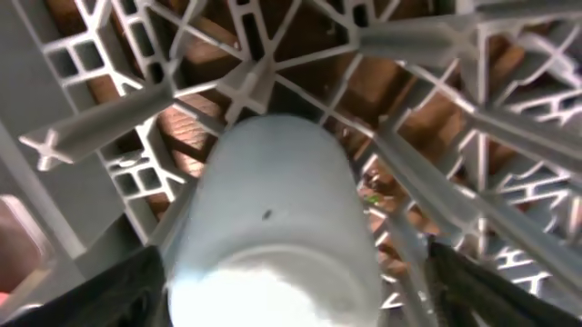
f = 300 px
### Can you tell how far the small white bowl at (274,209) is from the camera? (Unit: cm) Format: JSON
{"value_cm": 8}

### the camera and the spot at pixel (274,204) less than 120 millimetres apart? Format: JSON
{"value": true}

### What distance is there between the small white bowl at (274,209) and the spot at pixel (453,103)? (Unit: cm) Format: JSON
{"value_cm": 14}

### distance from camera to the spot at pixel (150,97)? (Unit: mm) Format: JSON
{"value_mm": 126}

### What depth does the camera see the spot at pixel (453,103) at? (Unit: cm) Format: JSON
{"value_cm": 16}

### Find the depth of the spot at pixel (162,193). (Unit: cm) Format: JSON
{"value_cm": 18}

